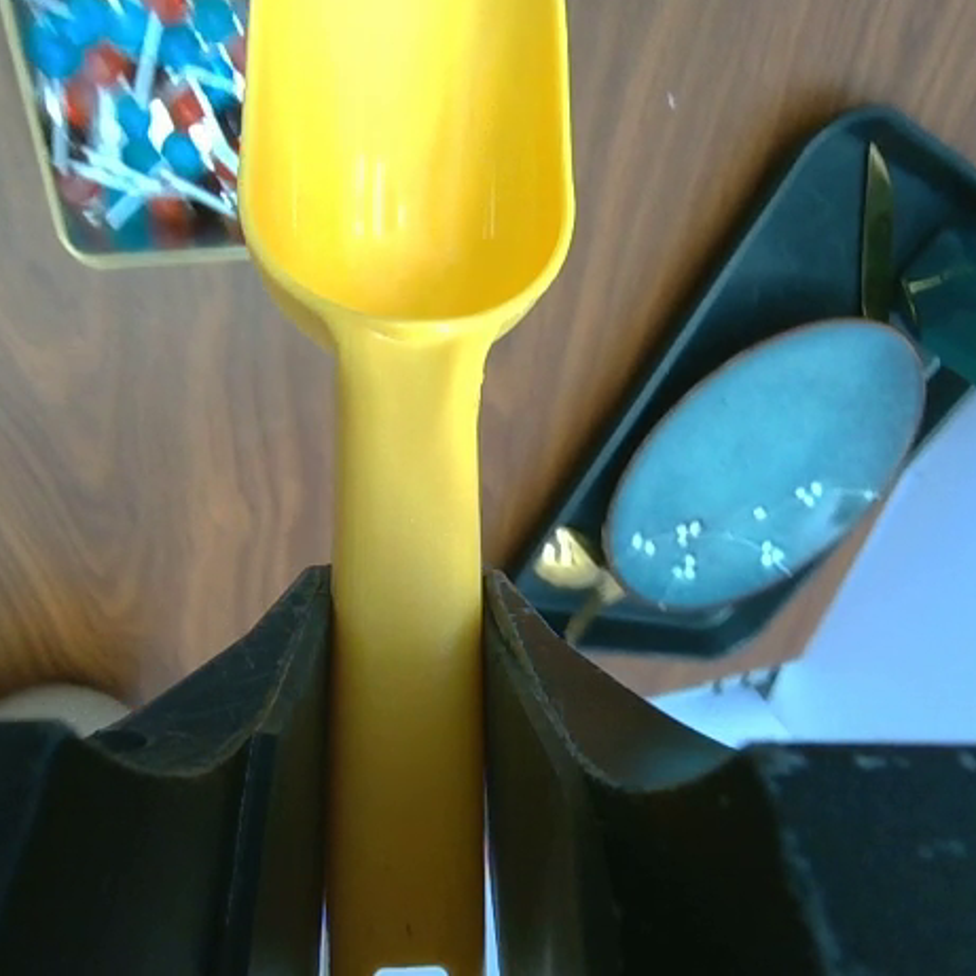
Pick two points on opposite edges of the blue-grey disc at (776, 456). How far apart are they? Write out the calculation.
Actual span ≈ 21.0 cm
Edge pixels: (616, 577), (916, 352)
Span in the image = √((916 − 616)² + (577 − 352)²) = 375 px
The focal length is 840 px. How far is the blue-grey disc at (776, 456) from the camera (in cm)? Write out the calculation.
Distance = focal length × actual span ÷ span in the image = 840 × 21.0 ÷ 375 = 47.0 cm
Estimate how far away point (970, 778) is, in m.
0.03
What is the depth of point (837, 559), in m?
0.63
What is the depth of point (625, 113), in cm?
35.0
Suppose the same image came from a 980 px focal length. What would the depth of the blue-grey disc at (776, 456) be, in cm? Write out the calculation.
Distance = focal length × actual span ÷ span in the image = 980 × 21.0 ÷ 375 = 54.9 cm
